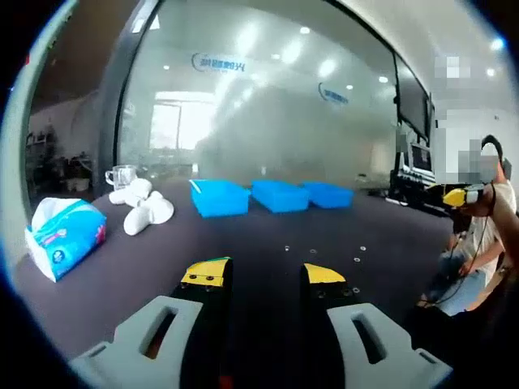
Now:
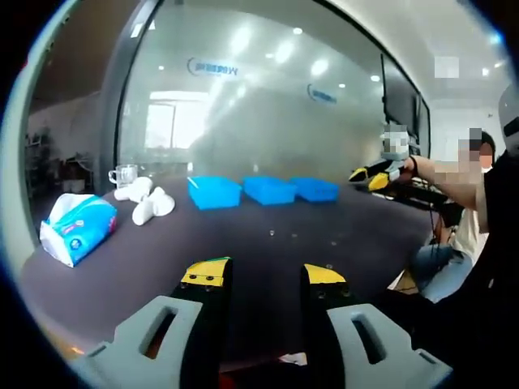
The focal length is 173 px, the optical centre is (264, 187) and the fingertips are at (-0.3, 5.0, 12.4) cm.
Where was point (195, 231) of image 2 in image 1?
[195, 244]
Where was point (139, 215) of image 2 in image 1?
[131, 223]
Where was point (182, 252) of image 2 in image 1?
[181, 264]
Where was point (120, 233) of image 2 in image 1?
[111, 244]
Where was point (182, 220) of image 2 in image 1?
[182, 228]
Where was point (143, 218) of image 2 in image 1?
[136, 227]
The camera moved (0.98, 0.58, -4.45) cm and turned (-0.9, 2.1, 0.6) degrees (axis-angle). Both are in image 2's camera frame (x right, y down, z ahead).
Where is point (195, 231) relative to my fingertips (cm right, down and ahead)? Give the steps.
In image 1: (195, 244)
Lens distortion: too large to triangulate
Estimated depth ≈ 28.3 cm
Right of the camera ≈ -12.4 cm
Down from the camera ≈ 7.8 cm
Offset = (right, down, depth) − fingertips = (-12.4, 7.8, 28.3) − (-0.3, 5.0, 12.4) = (-12.1, 2.8, 15.9) cm
If I closed now, would that point be between the fingertips? no
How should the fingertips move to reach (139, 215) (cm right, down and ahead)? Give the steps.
In image 1: (131, 223)
Lens distortion: significant, but it mostly cancels in the depth
Corrected for the turn = (131, 223) rotated by (0.9, -2.1, -0.6) degrees = (121, 223)
Shift in x = 121 − 139 = -18 px
Pixels from centre = 121 − 264 = -143 px
Depth = (focal length × move right − pixels from centre × move ahead) / shift = (173 × 0.98 − (-143) × (-4.45)) / (-18) = (169.54 − 636.35) / (-18) = -466.81 / (-18) = 25.9 cm
Right of the camera ≈ -23.6 cm
Down from the camera ≈ 5.1 cm
Offset = (right, down, depth) − fingertips = (-23.6, 5.1, 25.9) − (-0.3, 5.0, 12.4) = (-23.3, 0.1, 13.5) cm
If I closed now, would that point be between the fingertips? no
